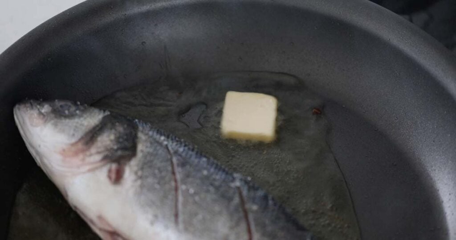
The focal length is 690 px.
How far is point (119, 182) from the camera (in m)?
0.322
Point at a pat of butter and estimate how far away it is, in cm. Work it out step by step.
Position in the image: (249, 116)
Endpoints: (223, 113), (274, 120)
Apparent size = sqrt((274 - 223)^2 + (120 - 113)^2) = 51 px
True size ≈ 3.0 cm
Distance from the camera = focal length * true size / apparent size = 690 * 3.0 / 51 = 40.6 cm
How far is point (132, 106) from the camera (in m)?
0.404
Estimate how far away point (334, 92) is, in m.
0.418
